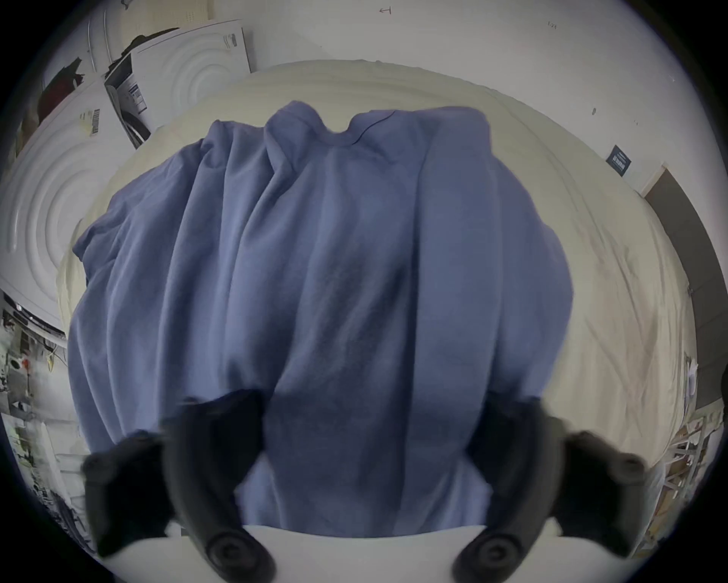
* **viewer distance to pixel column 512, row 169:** 19.6 cm
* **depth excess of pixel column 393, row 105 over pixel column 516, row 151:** 4.5 cm
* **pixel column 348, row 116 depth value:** 23.7 cm
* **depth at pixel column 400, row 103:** 27.1 cm
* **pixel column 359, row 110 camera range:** 24.9 cm
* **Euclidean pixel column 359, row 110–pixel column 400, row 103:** 8.7 cm
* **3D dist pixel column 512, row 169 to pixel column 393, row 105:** 21.8 cm
